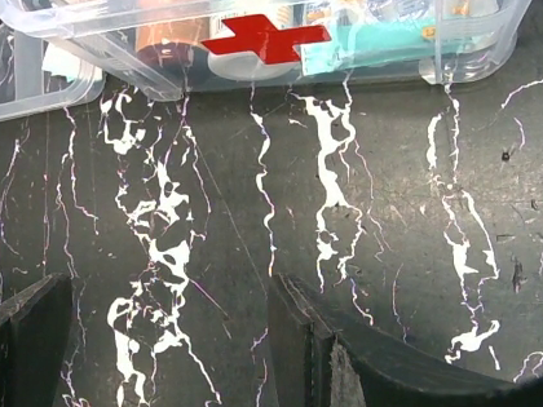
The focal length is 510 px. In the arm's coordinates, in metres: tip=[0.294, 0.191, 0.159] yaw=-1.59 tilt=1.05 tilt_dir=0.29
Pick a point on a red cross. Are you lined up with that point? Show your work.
Red cross: pixel (260, 36)
Spot straight below the gripper: (295, 279)
Offset right in the image ≈ 0.005 m (as if seen from straight overhead; perspective puts the point's pixel left of the landing spot)
Offset up in the image ≈ 0.106 m
Image right, in the arm's axes = (cos(yaw), sin(yaw)) = (cos(-1.59), sin(-1.59)) = (-0.019, -1.000)
Image up, in the arm's axes = (-sin(yaw), cos(yaw)) = (1.000, -0.019)
Move = offset right * image right + offset up * image up = 0.005 * (-0.019, -1.000) + 0.106 * (1.000, -0.019) = (0.106, -0.007) m
Target = tip + move = (0.294, 0.191) + (0.106, -0.007) = (0.400, 0.184) m
Distance to move = sqrt(0.106^2 + (-0.007)^2) = 0.106 m
Lined up (within 0.02 m)? 0.106 >= 0.02, so no
